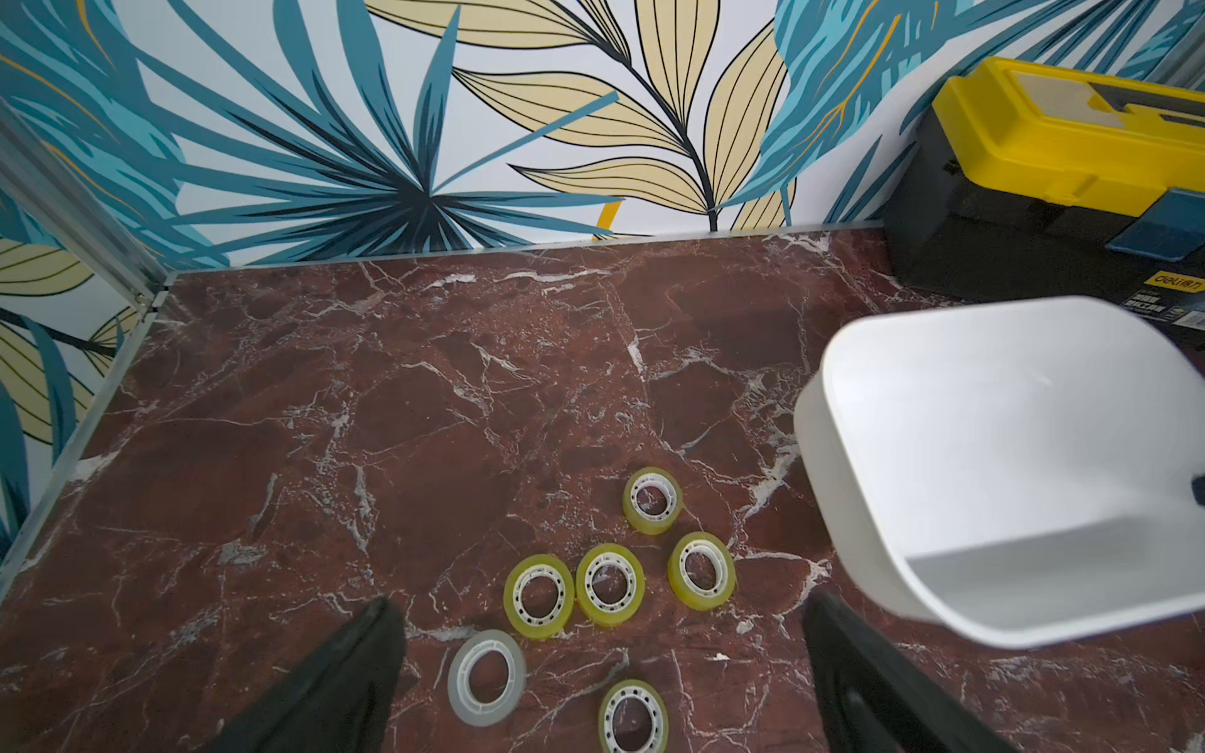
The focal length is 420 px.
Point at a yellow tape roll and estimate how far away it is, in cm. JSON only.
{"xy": [612, 555], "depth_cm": 30.5}
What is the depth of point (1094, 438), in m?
0.295
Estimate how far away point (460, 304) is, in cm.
44.7
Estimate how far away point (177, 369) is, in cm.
38.2
